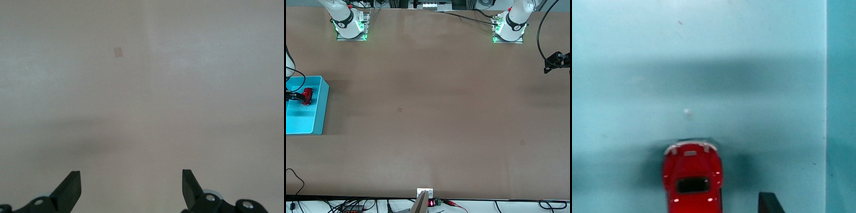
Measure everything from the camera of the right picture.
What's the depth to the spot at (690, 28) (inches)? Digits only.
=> 9.4
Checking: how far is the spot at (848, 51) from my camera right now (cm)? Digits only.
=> 22.1
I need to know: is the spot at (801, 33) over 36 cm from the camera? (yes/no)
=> no
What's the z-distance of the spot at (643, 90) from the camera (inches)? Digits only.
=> 9.7
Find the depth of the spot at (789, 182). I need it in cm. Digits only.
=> 27.6
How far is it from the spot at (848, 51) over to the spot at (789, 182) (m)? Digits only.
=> 0.119
